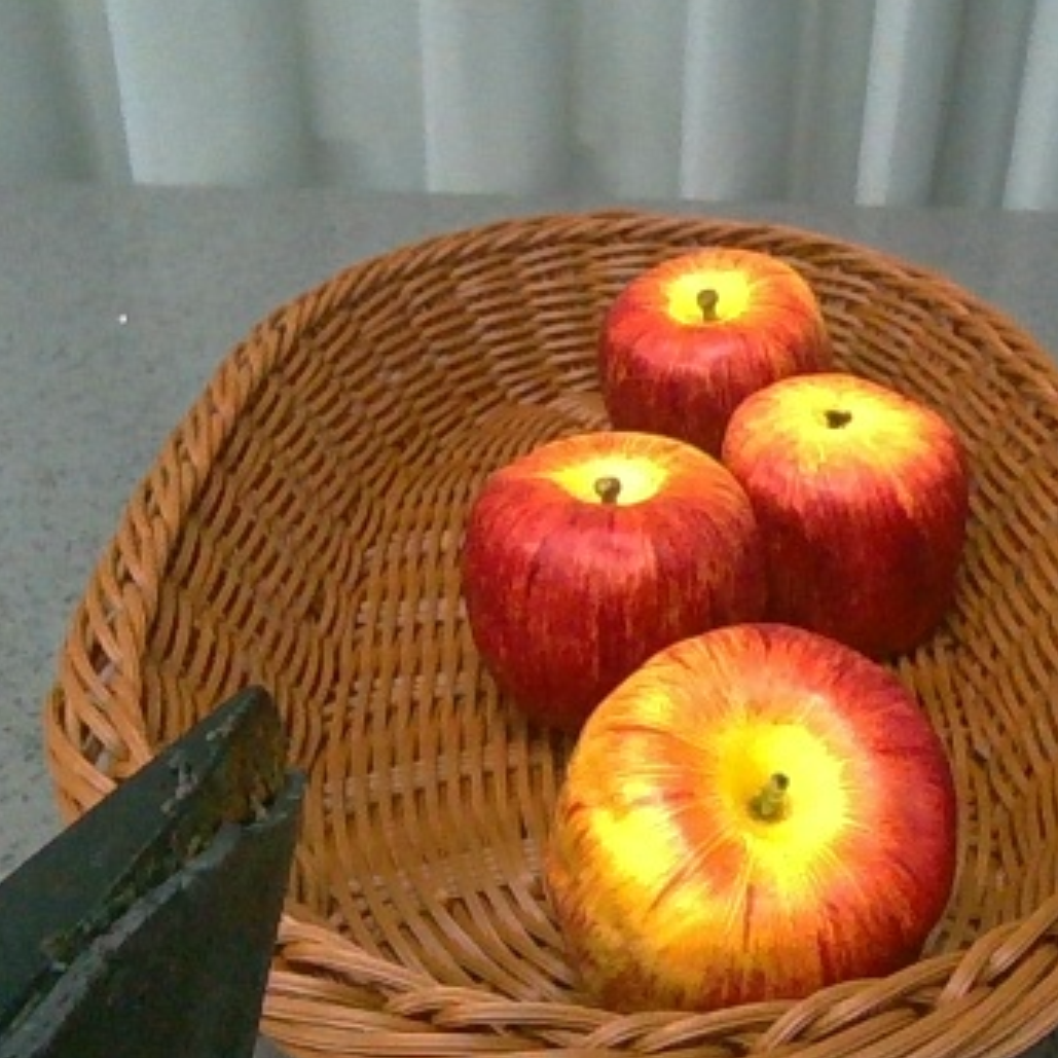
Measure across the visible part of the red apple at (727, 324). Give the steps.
Real span ~ 7.1 cm
Endpoints: (611, 415), (797, 271)
Apparent span = sqrt((797 - 611)**2 + (415 - 271)**2) = 235 px
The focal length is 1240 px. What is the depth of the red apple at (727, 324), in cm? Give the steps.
Distance = focal length * real span / apparent span = 1240 * 7.1 / 235 = 37.5 cm
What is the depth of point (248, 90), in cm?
66.9
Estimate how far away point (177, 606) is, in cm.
26.5
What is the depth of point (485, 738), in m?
0.294
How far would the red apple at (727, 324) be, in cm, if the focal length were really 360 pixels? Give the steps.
Distance = focal length * real span / apparent span = 360 * 7.1 / 235 = 10.9 cm
